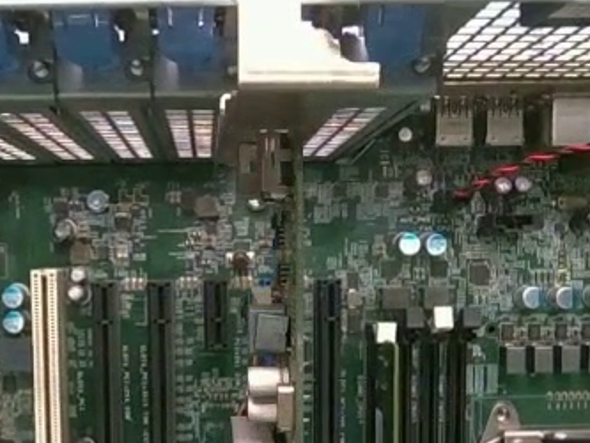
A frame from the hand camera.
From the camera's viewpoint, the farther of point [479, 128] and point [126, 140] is point [479, 128].
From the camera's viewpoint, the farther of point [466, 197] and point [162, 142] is point [466, 197].
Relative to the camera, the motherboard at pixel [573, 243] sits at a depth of 27.5 cm.
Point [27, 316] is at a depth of 24.5 cm.
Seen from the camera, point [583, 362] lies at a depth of 26.8 cm.
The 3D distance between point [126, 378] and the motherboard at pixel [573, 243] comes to 17.5 cm.
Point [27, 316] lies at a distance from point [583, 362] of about 20.7 cm.
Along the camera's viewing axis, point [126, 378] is 25.1 cm out.
